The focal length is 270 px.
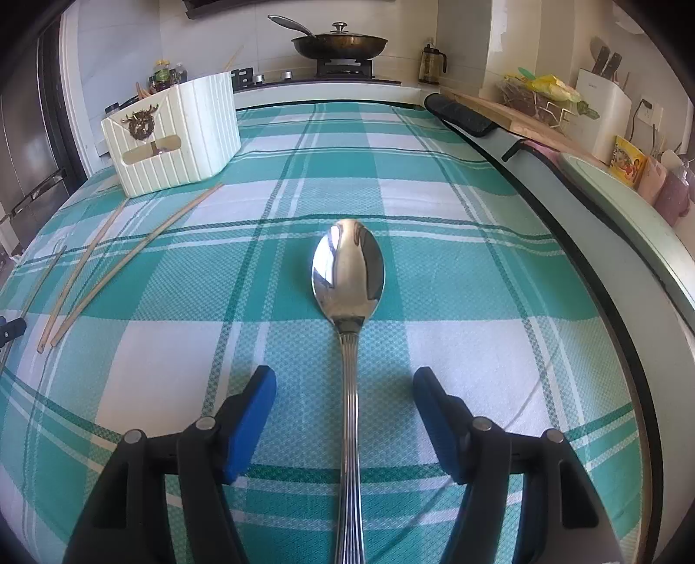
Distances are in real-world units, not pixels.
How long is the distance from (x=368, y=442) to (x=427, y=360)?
50 millimetres

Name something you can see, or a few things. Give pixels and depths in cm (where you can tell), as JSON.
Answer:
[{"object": "steel spoon", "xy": [349, 278], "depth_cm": 14.7}, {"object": "dark lidded pan", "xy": [340, 44]}, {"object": "stove", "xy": [343, 65]}]

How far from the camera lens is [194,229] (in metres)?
0.199

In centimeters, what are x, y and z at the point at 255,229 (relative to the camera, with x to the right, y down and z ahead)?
(-6.8, -5.5, 19.5)

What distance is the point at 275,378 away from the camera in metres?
0.117

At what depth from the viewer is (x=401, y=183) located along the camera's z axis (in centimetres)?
24.3

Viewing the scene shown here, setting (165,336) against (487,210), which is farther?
(487,210)

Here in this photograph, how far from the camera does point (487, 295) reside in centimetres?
15.3

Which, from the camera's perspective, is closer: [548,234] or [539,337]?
[539,337]

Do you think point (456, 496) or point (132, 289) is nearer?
point (456, 496)

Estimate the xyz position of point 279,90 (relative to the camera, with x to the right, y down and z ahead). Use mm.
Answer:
(-159, -530, 504)

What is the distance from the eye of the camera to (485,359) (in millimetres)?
126

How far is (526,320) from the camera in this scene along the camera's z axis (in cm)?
14.0

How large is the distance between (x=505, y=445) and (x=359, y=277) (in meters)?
0.110

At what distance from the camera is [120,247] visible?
0.190 metres

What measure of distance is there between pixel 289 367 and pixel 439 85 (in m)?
1.208

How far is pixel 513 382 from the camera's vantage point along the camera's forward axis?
11.6 centimetres

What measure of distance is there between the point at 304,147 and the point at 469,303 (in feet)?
0.968
